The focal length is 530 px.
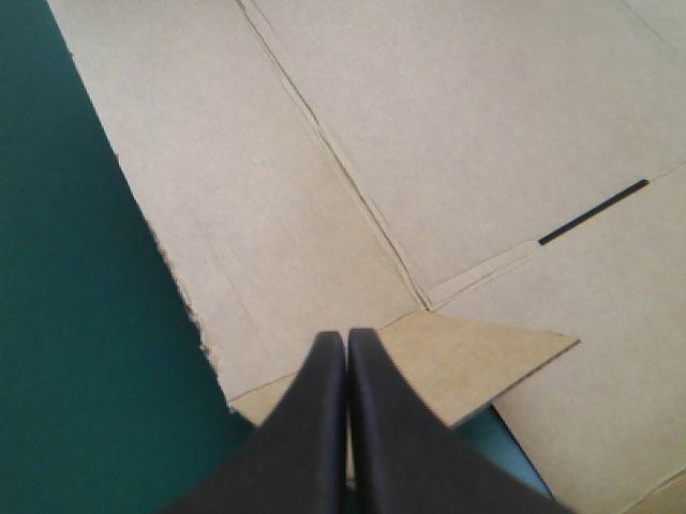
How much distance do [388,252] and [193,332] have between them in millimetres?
107

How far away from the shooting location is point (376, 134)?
30.9cm

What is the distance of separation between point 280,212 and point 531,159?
137mm

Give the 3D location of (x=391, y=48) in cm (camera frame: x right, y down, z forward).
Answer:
(3.4, -11.7, 34.2)

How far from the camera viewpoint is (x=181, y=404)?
0.250 metres

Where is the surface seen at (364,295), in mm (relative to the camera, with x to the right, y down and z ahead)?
(13, 32, 261)

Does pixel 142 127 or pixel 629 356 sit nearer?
pixel 629 356

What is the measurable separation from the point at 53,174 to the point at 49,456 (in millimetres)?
178

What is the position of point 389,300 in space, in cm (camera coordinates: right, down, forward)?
(2.5, 3.4, 25.7)

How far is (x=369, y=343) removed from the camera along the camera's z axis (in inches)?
4.20

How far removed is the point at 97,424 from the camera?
0.253 m

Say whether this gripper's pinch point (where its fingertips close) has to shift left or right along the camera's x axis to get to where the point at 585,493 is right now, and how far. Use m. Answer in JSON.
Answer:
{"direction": "right", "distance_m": 0.092}

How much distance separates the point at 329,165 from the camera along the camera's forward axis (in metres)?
0.304

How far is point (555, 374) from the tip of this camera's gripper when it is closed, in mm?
143

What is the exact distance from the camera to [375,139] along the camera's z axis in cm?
30.7

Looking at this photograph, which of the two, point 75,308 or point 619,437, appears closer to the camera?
point 619,437

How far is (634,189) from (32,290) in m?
0.323

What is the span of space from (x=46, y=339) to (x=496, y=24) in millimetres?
320

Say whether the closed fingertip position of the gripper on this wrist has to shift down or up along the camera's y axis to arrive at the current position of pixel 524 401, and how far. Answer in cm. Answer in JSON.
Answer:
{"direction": "down", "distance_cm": 4.0}

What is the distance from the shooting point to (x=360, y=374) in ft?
0.309

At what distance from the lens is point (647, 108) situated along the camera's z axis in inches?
11.15

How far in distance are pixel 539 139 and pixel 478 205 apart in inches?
2.06

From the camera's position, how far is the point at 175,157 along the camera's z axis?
32.5cm

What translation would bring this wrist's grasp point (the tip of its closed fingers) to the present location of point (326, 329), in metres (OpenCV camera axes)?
(-0.008, 0.016, 0.136)

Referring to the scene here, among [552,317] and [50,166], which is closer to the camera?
[552,317]
